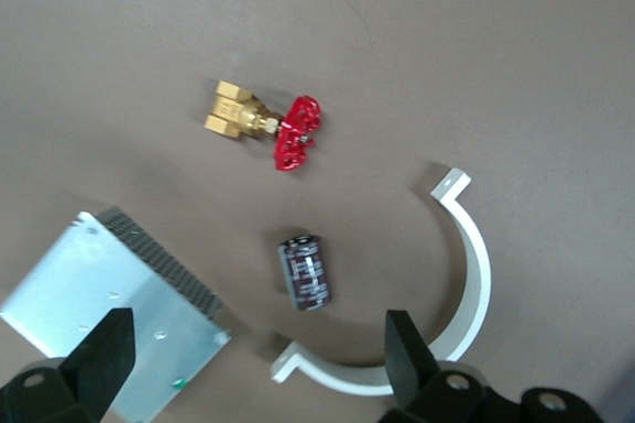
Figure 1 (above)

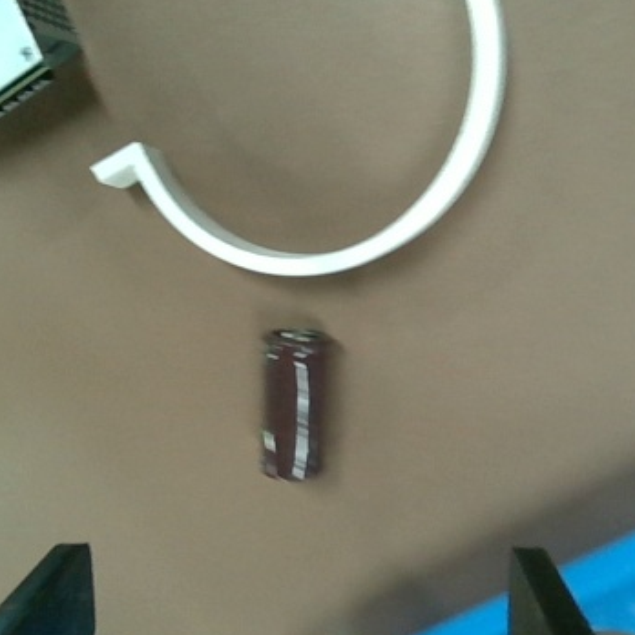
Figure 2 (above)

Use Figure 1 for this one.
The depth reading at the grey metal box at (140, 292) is 28.6cm.
